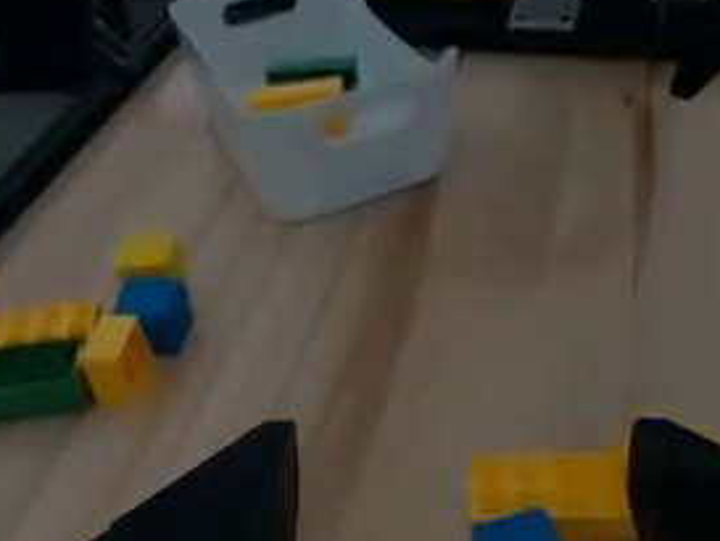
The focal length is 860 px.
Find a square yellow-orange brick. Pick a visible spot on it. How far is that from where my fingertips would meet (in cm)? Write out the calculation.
Where the fingertips would meet: at (472, 467), depth ≈ 11.0 cm
Square yellow-orange brick: at (114, 360), depth ≈ 40.6 cm
Forward = object depth − fingertip depth = 40.6 − 11.0 = 29.6 cm
Right of the fingertips ≈ -14.3 cm
Down from the fingertips ≈ 0.1 cm
Distance = √(forward² + right² + down²) = √(29.6² + (-14.3)² + 0.1²) = 32.9 cm
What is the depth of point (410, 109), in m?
0.499
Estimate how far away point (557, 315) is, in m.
0.449
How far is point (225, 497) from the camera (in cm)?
8.2
